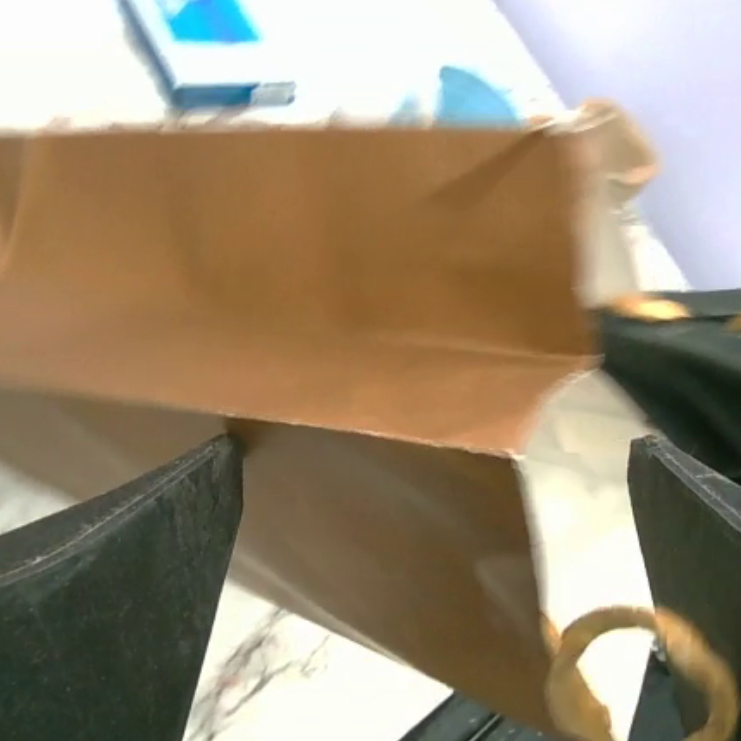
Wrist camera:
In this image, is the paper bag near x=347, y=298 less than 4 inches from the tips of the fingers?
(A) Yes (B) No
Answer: (A) Yes
